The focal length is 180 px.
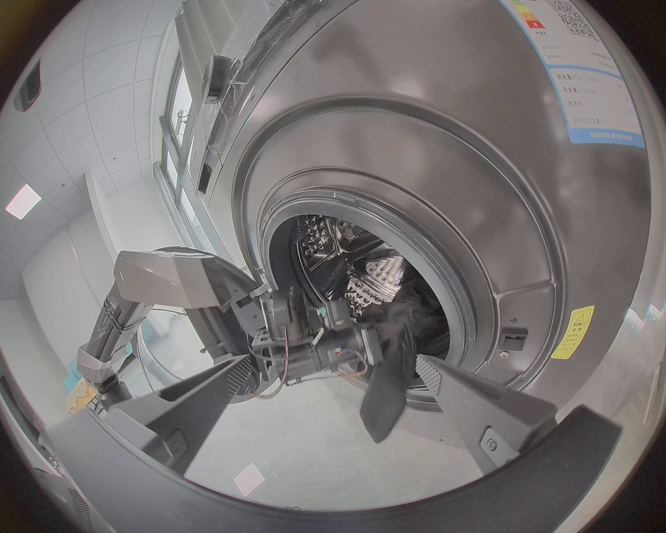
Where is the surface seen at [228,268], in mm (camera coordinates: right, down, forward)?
(-207, 3, 323)

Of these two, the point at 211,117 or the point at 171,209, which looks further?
the point at 171,209

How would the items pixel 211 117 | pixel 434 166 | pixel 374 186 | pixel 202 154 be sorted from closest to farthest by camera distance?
pixel 434 166 < pixel 374 186 < pixel 211 117 < pixel 202 154

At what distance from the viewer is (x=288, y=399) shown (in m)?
0.62

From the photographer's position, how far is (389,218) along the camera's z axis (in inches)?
4.68

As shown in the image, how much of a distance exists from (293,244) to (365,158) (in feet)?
0.74

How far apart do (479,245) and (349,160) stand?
0.337ft

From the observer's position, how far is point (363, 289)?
0.57 m

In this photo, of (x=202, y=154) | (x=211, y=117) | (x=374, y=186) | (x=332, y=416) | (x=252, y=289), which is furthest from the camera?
(x=332, y=416)

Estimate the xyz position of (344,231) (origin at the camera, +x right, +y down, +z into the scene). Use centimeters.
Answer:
(3.3, -10.8, 56.1)

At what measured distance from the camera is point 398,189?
108 mm

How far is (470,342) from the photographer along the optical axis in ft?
0.42

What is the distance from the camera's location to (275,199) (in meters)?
0.19

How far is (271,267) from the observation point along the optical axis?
0.29 metres

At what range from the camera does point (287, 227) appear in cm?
24.8

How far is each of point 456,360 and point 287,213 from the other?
0.23m

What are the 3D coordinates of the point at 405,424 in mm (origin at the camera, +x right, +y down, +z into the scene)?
(176, 389, 332)

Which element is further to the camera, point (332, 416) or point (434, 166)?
point (332, 416)

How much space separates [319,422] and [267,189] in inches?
27.01

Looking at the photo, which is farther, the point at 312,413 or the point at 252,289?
the point at 312,413

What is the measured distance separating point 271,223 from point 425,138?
0.618 feet

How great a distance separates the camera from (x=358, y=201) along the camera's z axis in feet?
0.41

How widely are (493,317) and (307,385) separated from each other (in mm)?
745
